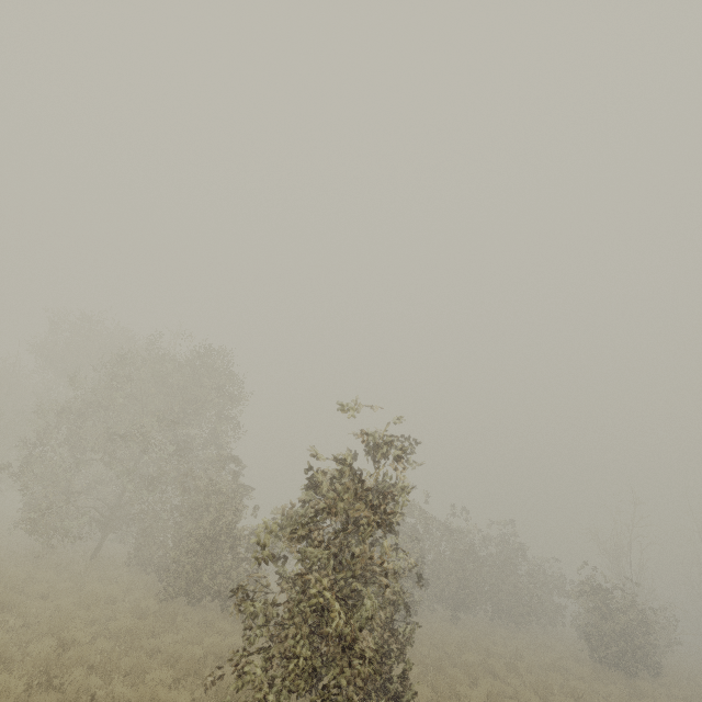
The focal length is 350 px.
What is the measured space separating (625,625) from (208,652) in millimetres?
21467

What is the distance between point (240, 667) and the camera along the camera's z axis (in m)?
5.52

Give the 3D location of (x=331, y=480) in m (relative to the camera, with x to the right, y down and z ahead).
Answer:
(-0.35, 2.37, 6.39)

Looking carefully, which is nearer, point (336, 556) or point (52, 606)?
point (336, 556)

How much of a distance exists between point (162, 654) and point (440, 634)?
12.8 meters

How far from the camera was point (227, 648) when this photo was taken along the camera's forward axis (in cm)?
977

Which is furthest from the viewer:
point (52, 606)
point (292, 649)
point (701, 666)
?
point (701, 666)

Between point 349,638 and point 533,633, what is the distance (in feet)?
91.1

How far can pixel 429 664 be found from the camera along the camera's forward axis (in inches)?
520

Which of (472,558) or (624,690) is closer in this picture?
(624,690)

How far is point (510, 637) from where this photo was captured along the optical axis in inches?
816

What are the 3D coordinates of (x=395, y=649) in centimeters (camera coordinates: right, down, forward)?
(93, 625, 734)

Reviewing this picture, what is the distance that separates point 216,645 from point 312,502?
7023 mm

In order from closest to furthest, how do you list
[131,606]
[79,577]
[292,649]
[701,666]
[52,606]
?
1. [292,649]
2. [52,606]
3. [131,606]
4. [79,577]
5. [701,666]

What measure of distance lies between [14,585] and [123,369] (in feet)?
30.6

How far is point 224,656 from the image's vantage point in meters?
9.82

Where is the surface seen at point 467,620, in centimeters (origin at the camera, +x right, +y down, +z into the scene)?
(784, 1808, 2356)

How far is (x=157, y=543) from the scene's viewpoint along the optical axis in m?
18.2

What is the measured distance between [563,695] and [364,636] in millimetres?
12671

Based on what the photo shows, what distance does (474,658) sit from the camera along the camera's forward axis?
14359mm

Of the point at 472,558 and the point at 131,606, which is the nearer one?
the point at 131,606

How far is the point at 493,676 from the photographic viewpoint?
14008mm
